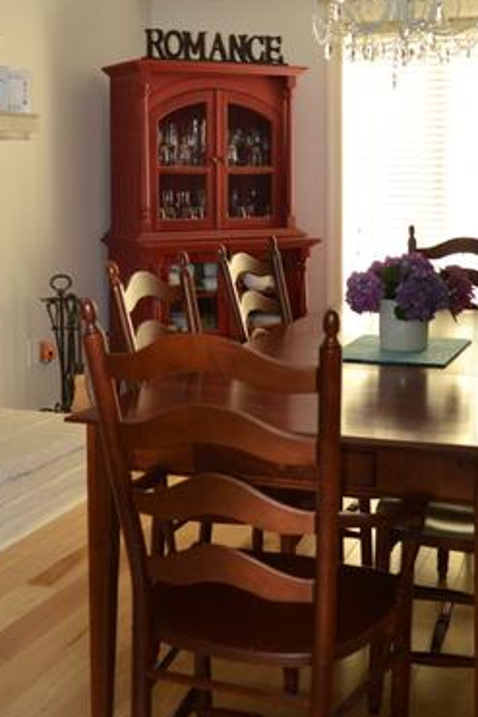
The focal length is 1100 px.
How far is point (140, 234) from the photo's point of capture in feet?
18.0

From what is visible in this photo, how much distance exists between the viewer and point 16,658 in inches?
118

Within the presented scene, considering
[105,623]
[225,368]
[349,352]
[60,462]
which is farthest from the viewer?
[60,462]

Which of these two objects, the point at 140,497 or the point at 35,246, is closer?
the point at 140,497

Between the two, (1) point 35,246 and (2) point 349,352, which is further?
(1) point 35,246

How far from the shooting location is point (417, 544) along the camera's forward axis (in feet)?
7.51

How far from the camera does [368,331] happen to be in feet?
12.2

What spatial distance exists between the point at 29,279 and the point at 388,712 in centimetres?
303

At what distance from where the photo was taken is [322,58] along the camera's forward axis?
6014 millimetres

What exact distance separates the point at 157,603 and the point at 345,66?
441 cm

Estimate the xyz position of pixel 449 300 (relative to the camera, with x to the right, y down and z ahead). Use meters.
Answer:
(0.60, -0.17, 3.17)

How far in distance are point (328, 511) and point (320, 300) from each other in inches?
173

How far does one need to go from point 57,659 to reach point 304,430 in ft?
3.74

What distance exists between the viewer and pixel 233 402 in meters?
2.53

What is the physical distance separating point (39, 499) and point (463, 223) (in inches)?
118

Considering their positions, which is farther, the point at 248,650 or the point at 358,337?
the point at 358,337

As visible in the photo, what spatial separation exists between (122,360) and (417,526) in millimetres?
708

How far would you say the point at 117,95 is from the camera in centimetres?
559

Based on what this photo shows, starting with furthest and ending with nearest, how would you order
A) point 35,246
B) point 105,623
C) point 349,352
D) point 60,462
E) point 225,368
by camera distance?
point 35,246, point 60,462, point 349,352, point 105,623, point 225,368

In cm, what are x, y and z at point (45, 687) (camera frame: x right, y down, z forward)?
(-49, 82, 284)

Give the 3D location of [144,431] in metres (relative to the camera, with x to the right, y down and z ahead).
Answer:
(-0.17, 0.13, 1.99)

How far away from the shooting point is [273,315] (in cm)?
602

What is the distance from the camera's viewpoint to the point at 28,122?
14.6 feet
